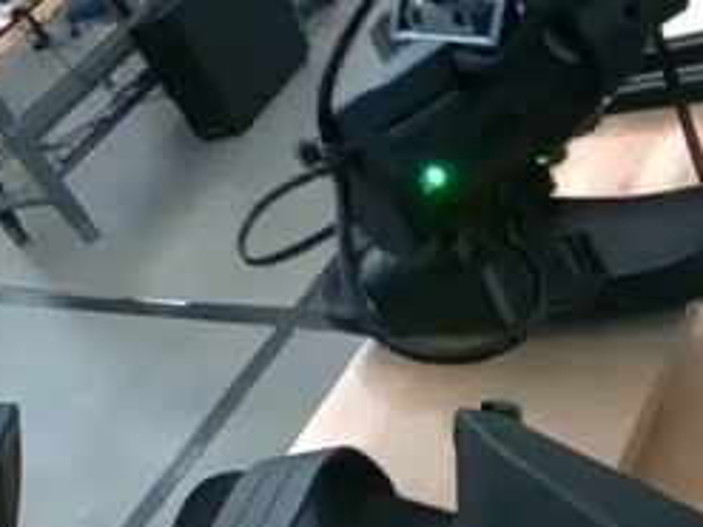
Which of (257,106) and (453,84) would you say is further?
(257,106)

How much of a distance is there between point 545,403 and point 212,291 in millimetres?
2418

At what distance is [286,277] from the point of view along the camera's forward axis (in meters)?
2.734

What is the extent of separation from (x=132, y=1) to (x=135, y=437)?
2.345 meters

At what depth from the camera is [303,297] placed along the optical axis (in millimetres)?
2599

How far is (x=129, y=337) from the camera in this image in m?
2.898

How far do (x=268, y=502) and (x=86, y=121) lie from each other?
3.986 m

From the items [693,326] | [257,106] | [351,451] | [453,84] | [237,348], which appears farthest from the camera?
[257,106]

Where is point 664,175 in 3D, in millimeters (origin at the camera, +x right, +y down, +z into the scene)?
(218, -63, 719)

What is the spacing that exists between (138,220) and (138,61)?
107.2 cm

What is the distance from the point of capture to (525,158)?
397 millimetres

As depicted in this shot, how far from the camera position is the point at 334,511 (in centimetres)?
45.1

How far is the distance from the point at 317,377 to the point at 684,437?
5.883ft

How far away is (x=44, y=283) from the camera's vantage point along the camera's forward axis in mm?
3587

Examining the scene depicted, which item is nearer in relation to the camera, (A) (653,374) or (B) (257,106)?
(A) (653,374)

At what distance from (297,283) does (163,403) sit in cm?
51.6

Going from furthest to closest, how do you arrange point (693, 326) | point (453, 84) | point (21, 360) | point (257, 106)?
point (257, 106), point (21, 360), point (693, 326), point (453, 84)

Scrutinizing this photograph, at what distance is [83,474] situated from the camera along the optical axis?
7.900 feet

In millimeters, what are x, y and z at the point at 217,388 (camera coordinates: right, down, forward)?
(-361, 335, 2439)

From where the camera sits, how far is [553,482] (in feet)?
0.291

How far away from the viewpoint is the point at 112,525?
85.45 inches

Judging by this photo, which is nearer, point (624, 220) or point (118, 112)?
point (624, 220)

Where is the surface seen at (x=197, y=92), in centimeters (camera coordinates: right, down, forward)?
(-63.8, -70.2, 376.6)
